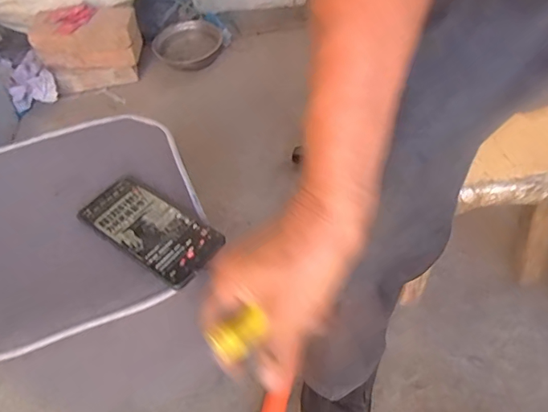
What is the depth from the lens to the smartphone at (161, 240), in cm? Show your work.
Opposite edges: (102, 191), (204, 266)
Real size parallel to the image plane ≈ 13.8 cm
Size in the image = √((204 - 102)² + (266 - 191)²) = 127 px
Focal length ≈ 460 px
Distance from the camera = focal length · real size / size in the image = 460 · 13.8 / 127 = 50.0 cm
